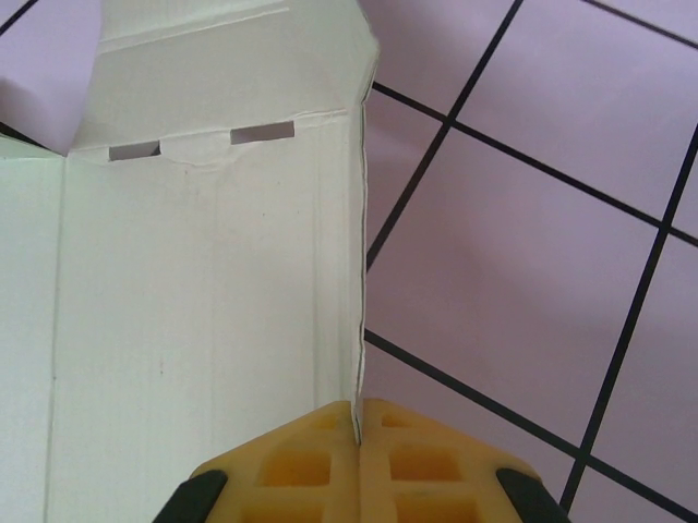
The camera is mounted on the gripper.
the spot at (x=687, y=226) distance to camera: 0.18m.
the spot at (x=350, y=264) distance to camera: 0.13m.
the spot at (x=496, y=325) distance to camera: 0.16m.
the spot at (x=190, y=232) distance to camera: 0.15m.
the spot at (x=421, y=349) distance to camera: 0.16m.
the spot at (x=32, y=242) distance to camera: 0.16m.
